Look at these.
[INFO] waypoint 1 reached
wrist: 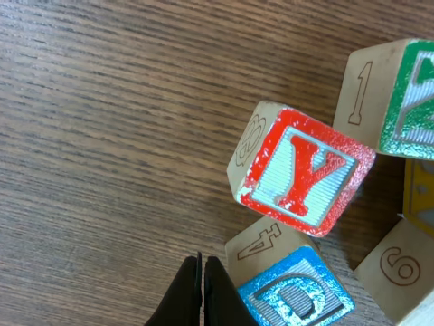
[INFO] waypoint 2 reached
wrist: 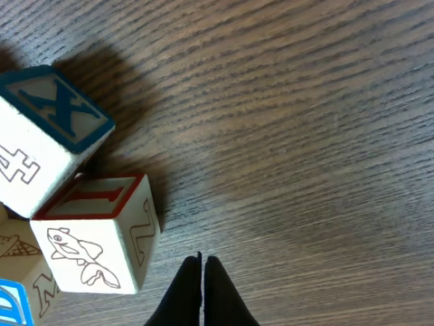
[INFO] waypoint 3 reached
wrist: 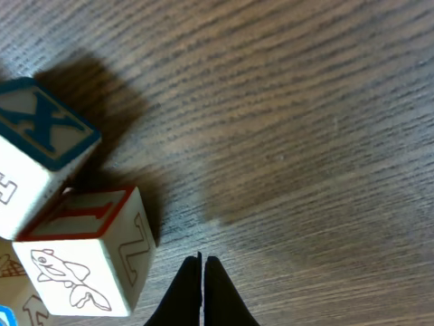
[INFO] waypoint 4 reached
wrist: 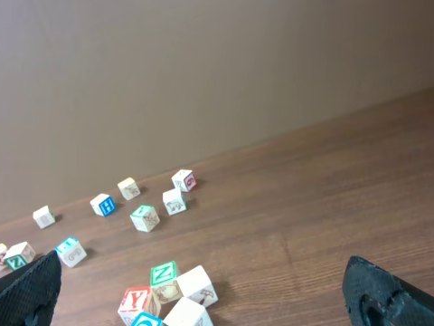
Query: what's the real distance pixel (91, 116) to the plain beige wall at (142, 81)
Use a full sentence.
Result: From pixel (91, 116) to the plain beige wall at (142, 81) it is 0.126 m.
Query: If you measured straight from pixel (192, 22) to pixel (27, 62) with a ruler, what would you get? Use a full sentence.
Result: Taking depth into account, pixel (192, 22) and pixel (27, 62) are 0.310 m apart.
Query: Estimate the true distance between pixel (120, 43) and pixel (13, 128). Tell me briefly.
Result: Straight-line distance, pixel (120, 43) to pixel (13, 128): 0.282 m.
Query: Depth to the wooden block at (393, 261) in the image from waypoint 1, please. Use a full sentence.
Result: The wooden block at (393, 261) in the image from waypoint 1 lies at roughly 0.111 m from the camera.
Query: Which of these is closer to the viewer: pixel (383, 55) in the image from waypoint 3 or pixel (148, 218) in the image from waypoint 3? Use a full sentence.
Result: Comparing pixel (383, 55) in the image from waypoint 3 with pixel (148, 218) in the image from waypoint 3, the nearer to the camera is pixel (383, 55) in the image from waypoint 3.
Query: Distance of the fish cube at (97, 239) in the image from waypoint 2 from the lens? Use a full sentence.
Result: Relative to the camera, the fish cube at (97, 239) in the image from waypoint 2 sits at a depth of 0.086 m.
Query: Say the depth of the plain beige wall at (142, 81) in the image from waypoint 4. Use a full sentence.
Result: Measured from the camera, the plain beige wall at (142, 81) in the image from waypoint 4 is 0.552 m away.
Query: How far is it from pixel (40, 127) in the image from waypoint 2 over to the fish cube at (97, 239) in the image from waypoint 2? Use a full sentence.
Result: The real-world distance between pixel (40, 127) in the image from waypoint 2 and the fish cube at (97, 239) in the image from waypoint 2 is approximately 0.036 m.
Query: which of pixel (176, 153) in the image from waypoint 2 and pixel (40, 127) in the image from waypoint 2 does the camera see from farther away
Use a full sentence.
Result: Between pixel (176, 153) in the image from waypoint 2 and pixel (40, 127) in the image from waypoint 2, the more distant from the lens is pixel (176, 153) in the image from waypoint 2.
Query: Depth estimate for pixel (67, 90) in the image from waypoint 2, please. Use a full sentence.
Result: Seen from the camera, pixel (67, 90) in the image from waypoint 2 lies at a depth of 0.092 m.
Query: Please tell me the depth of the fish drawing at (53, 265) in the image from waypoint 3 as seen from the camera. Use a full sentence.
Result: The z-distance from the camera to the fish drawing at (53, 265) in the image from waypoint 3 is 0.083 m.
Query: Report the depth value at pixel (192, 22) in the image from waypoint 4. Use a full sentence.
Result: From the look of it, pixel (192, 22) in the image from waypoint 4 is 0.515 m from the camera.
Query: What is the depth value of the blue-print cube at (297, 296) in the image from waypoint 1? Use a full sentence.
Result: The distance between the lens and the blue-print cube at (297, 296) in the image from waypoint 1 is 0.092 m.
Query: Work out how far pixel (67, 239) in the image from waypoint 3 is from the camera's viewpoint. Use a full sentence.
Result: The camera is separated from pixel (67, 239) in the image from waypoint 3 by 0.078 m.
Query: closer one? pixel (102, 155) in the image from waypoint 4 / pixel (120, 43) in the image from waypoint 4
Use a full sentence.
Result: Of pixel (102, 155) in the image from waypoint 4 and pixel (120, 43) in the image from waypoint 4, nearest the camera position is pixel (120, 43) in the image from waypoint 4.
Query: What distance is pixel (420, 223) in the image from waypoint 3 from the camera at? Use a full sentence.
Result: The camera depth at pixel (420, 223) in the image from waypoint 3 is 0.099 m.
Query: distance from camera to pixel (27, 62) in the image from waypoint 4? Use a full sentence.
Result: From the look of it, pixel (27, 62) in the image from waypoint 4 is 0.516 m from the camera.
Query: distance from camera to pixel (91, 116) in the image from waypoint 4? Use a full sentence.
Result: Pixel (91, 116) in the image from waypoint 4 lies at roughly 0.571 m from the camera.
